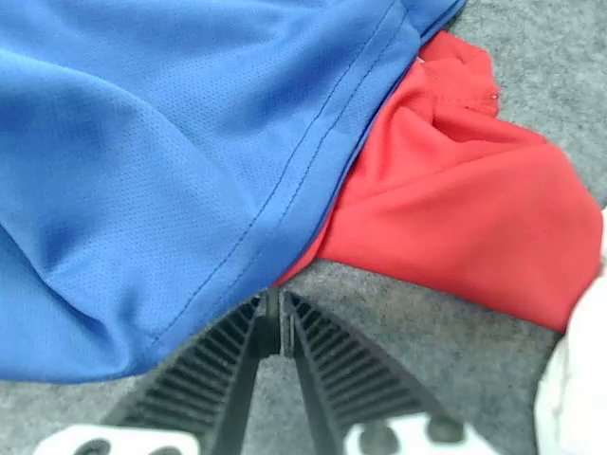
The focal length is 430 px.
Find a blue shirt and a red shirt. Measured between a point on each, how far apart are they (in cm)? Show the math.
Blue shirt: at (171, 142), depth ≈ 13.4 cm
Red shirt: at (454, 218), depth ≈ 13.8 cm
Gap in the image plane ≈ 9.3 cm
Depth gap = 13.8 − 13.4 = 0.4 cm
Straight-line distance = √(gap in the image plane² + depth gap²) = √(9.3² + 0.4²) = 9.3 cm
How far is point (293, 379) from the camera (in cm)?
14.3
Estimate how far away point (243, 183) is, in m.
0.140
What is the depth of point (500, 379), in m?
0.152
